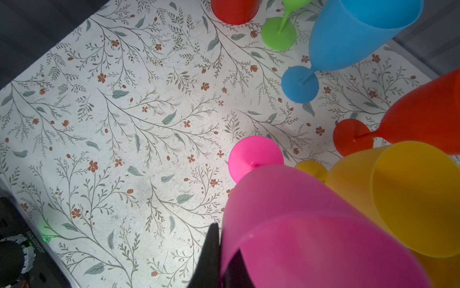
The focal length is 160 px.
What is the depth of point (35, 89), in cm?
31.7
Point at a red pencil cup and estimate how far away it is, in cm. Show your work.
Pixel: (235, 12)
Endpoints: (214, 12), (256, 12)
Apparent size = 256 - 214 = 42 px
Physical size ~ 8.9 cm
Distance from the camera = focal length * physical size / apparent size = 160 * 8.9 / 42 = 33.9 cm
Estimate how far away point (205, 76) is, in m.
0.325
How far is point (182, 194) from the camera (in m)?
0.287
